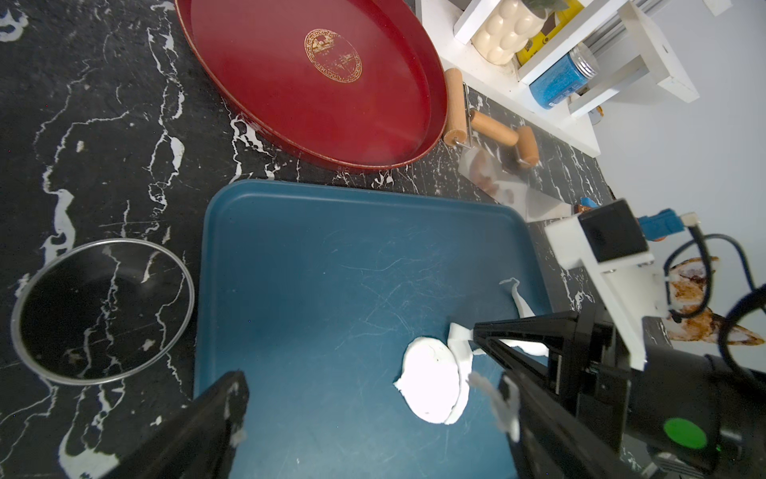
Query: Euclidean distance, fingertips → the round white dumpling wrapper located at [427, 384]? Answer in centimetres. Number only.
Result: 16.1
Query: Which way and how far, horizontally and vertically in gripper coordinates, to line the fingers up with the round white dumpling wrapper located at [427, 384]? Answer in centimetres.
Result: right: 4.5, down: 12.6
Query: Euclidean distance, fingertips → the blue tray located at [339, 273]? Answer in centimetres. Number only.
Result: 14.1
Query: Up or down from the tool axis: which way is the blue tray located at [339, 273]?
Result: down
